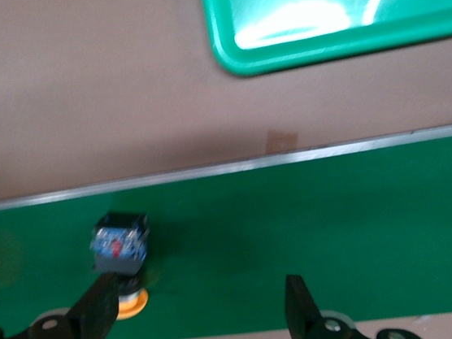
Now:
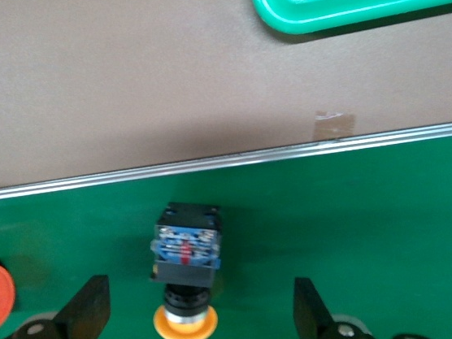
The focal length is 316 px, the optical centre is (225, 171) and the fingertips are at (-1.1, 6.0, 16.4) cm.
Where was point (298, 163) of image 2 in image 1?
[246, 173]
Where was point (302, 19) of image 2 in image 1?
[250, 62]
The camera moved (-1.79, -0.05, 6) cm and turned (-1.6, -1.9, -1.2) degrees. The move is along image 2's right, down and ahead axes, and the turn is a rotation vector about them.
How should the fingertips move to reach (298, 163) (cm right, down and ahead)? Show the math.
Match in image 1: (246, 173)
Lens distortion: small
Corrected for the turn = (246, 173) rotated by (1.6, 1.9, 1.2) degrees = (257, 165)
Parallax in x = 257 − 298 = -41 px
Pixels from centre = 257 − 225 = 32 px
Depth = (focal length × move right − pixels from centre × move ahead) ÷ parallax = (316 × (-1.79) − 32 × 6) ÷ (-41) = (-565.64 − 192) ÷ (-41) = -757.64 ÷ (-41) = 18.5 cm
Right of the camera = (x − centre x) × depth ÷ focal length = (298 − 225) × 18.5 ÷ 316 = 4.3 cm
Down from the camera = (y − centre y) × depth ÷ focal length = (163 − 171) × 18.5 ÷ 316 = -0.5 cm
From the fingertips = (right, down, depth) − fingertips = (4.3, -0.5, 18.5) − (-1.1, 6.0, 16.4) = (5.4, -6.5, 2.1) cm
Between the fingers? no
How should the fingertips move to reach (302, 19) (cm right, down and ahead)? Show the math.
Match in image 1: (250, 62)
Lens distortion: small
Corrected for the turn = (250, 62) rotated by (1.6, 1.9, 1.2) degrees = (263, 52)
Parallax in x = 263 − 302 = -39 px
Pixels from centre = 263 − 225 = 38 px
Depth = (focal length × move right − pixels from centre × move ahead) ÷ parallax = (316 × (-1.79) − 38 × 6) ÷ (-39) = (-565.64 − 228) ÷ (-39) = -793.64 ÷ (-39) = 20.3 cm
Right of the camera = (x − centre x) × depth ÷ focal length = (302 − 225) × 20.3 ÷ 316 = 4.9 cm
Down from the camera = (y − centre y) × depth ÷ focal length = (19 − 171) × 20.3 ÷ 316 = -9.8 cm
From the fingertips = (right, down, depth) − fingertips = (4.9, -9.8, 20.3) − (-1.1, 6.0, 16.4) = (6.0, -15.8, 3.9) cm
Between the fingers? no
